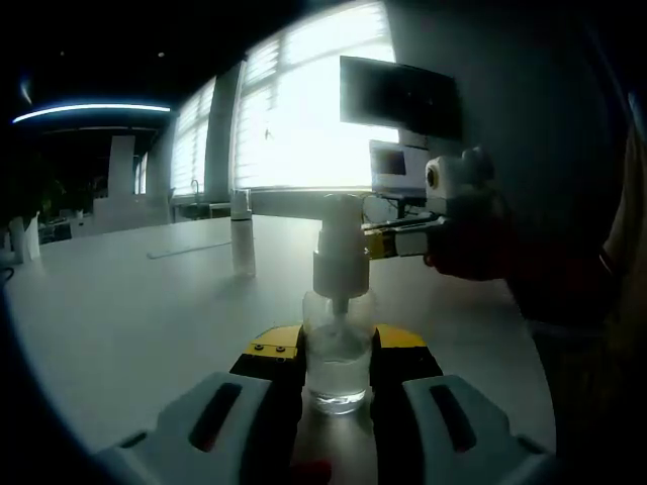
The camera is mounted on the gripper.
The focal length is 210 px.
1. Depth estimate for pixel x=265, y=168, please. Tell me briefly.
In camera coordinates, pixel x=265, y=168 has a depth of 1.767 meters.
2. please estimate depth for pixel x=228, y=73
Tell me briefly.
Measured from the camera, pixel x=228, y=73 is 2.038 meters away.
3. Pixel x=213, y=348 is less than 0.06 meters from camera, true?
No
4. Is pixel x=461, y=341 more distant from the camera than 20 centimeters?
No
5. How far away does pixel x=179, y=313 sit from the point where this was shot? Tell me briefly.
The range from the camera to pixel x=179, y=313 is 0.166 meters.
